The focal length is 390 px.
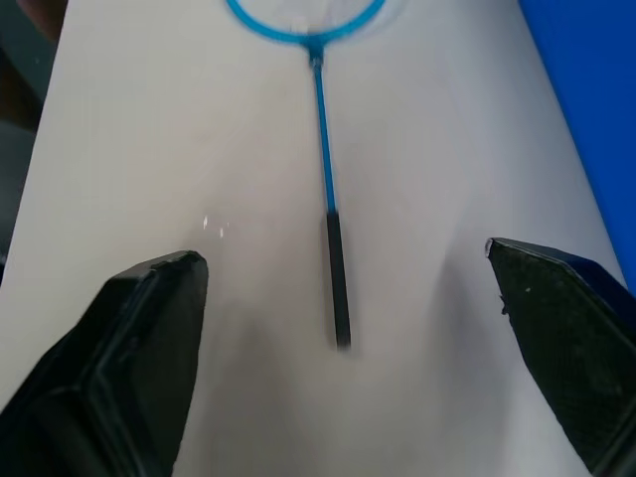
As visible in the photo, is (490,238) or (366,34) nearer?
(490,238)

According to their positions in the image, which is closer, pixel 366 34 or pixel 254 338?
pixel 254 338

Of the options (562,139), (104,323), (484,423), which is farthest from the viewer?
(562,139)

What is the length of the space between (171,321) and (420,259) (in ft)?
0.24

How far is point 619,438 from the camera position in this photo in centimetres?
6.2

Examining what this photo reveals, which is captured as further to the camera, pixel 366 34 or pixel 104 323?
pixel 366 34

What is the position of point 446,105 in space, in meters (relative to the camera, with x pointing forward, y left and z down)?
(0.138, -0.046, -0.046)

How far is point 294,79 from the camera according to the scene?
0.14 meters

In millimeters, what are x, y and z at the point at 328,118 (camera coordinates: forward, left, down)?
(134, -3, -40)

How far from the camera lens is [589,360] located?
0.06 m

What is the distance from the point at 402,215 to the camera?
0.12m

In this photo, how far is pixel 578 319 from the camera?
0.07 m

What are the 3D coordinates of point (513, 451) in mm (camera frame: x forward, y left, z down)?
(95, -48, 54)

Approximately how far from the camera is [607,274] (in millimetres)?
69

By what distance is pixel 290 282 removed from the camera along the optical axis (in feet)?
0.37

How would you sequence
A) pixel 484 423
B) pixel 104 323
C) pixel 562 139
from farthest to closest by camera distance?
pixel 562 139, pixel 484 423, pixel 104 323

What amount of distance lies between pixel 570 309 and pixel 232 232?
8.9 cm

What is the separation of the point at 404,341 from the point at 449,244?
1.26 inches

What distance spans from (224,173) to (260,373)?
0.212 feet

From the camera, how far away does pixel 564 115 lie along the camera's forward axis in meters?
0.14

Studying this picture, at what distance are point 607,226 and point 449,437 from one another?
3.28 inches

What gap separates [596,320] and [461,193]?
6.8 cm

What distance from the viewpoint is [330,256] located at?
0.382 ft
